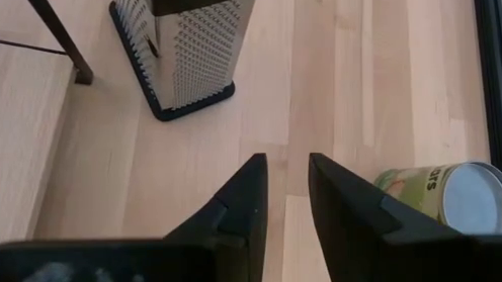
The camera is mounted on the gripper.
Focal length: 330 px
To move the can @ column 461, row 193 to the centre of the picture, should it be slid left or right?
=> left
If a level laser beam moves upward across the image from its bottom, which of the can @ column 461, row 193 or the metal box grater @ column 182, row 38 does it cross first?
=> the can
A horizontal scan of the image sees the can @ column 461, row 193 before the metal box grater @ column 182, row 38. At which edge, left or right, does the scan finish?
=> left
